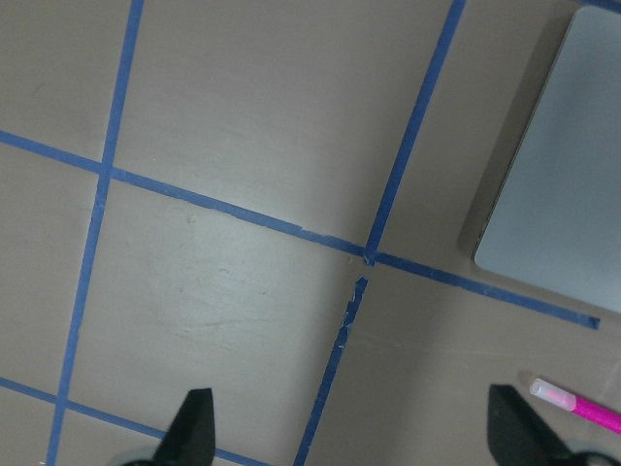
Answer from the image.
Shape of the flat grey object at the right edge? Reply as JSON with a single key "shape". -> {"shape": "rectangular with rounded corners"}
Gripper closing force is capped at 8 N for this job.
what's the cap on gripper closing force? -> 8 N
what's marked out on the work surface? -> a grid of blue lines
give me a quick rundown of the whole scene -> The camera looks down at a light table divided by blue lines into large cells. A flat grey object with rounded corners sits at the upper right, partly out of frame, and a pink and white pen-like item lies at the lower right. Two dark gripper fingers show at the bottom edge.
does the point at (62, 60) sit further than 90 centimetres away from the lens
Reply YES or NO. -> NO
